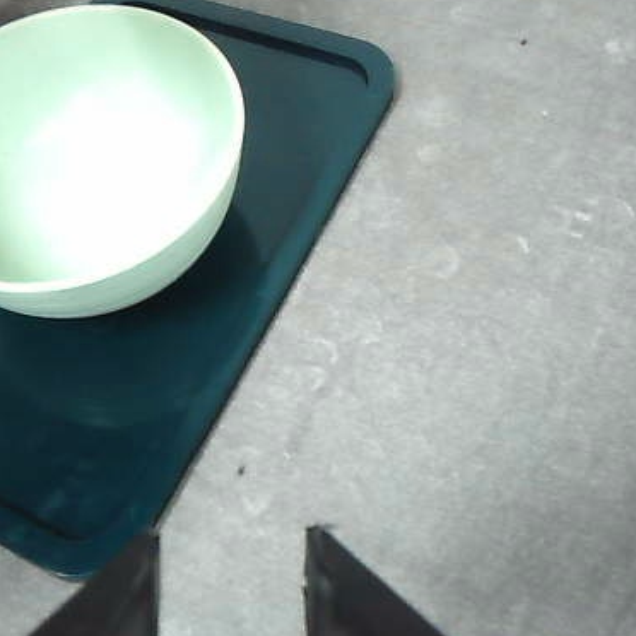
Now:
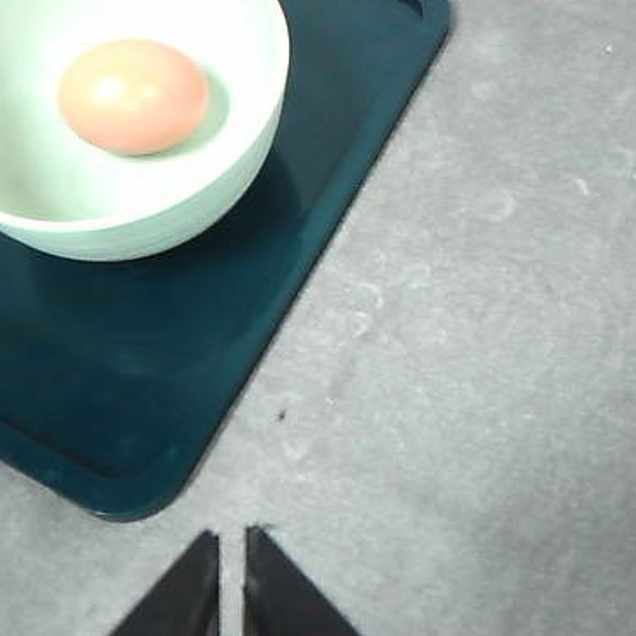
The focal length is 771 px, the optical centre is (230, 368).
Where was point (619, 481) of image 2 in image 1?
[567, 528]
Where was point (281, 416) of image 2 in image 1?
[240, 471]
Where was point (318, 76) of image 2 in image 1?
[271, 140]
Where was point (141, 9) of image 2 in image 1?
[98, 79]
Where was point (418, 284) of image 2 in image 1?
[370, 339]
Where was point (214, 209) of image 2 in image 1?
[171, 271]
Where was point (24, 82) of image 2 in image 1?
out of view
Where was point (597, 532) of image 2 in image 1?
[548, 580]
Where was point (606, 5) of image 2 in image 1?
[540, 73]
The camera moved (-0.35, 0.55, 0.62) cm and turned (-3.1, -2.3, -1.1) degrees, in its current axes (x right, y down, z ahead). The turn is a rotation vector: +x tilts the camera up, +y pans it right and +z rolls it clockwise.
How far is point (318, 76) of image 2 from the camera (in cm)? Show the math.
In image 1: (271, 140)
Lens distortion: small
Without the rotation = (271, 140) rotated by (3.1, 2.3, 1.1) degrees = (308, 94)
Parallax in y = 94 − 76 = 18 px
Pixels from centre = 94 − 368 = -274 px
Depth = (focal length × move down − pixels from centre × move ahead) / parallax = (771 × 0.55 − (-274) × 0.62) / 18 = (424.05 − (-169.88)) / 18 = 593.93 / 18 = 33.0 cm
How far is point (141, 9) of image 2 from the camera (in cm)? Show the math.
In image 1: (98, 79)
Lens distortion: small
Without the rotation = (98, 79) rotated by (3.1, 2.3, 1.1) degrees = (133, 30)
Parallax in y = 30 − 9 = 21 px
Pixels from centre = 30 − 368 = -338 px
Depth = (focal length × move down − pixels from centre × move ahead) / parallax = (771 × 0.55 − (-338) × 0.62) / 21 = (424.05 − (-209.56)) / 21 = 633.61 / 21 = 30.2 cm
